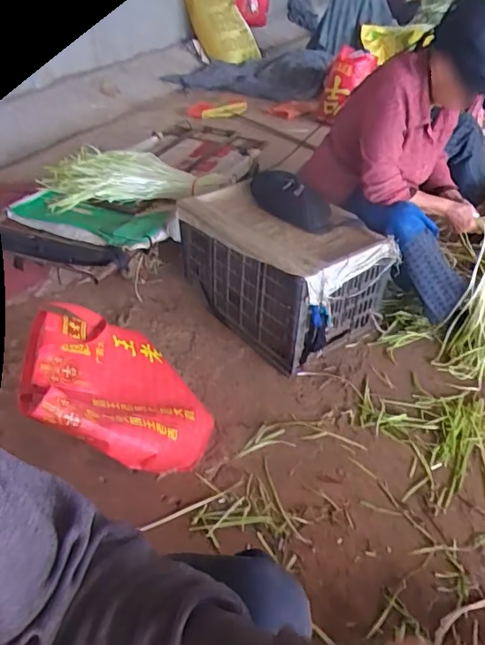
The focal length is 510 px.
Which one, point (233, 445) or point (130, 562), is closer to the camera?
point (130, 562)

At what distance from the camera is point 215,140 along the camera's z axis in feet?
6.995

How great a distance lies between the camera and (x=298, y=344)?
124.0cm

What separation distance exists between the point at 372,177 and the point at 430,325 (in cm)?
45.3

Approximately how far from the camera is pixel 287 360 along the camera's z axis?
1281 mm

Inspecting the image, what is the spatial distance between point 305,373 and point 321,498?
0.366 meters

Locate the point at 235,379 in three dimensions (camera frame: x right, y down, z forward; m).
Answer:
(-0.017, 0.145, 1.282)

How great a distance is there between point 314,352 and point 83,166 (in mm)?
979

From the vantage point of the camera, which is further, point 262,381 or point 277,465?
point 262,381

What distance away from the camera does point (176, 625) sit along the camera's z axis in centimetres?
31.3

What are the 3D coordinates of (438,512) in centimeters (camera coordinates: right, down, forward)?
(38.9, 37.7, 100.4)

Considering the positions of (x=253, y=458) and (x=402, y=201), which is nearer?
(x=253, y=458)

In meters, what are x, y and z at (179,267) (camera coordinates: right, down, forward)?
(-0.196, -0.171, 1.567)

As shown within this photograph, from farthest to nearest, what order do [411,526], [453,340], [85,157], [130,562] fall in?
[85,157] > [453,340] > [411,526] > [130,562]

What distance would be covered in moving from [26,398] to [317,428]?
62.4 cm

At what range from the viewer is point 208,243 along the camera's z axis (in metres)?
1.397

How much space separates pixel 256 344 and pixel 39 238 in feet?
2.329

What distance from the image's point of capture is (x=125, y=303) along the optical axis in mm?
1518

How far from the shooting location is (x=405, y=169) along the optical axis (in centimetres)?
143.0

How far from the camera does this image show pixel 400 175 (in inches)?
55.11

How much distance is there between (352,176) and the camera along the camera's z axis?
148.2 centimetres

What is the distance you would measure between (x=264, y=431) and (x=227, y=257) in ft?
1.559

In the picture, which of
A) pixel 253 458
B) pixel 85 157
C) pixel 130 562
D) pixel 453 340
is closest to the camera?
pixel 130 562
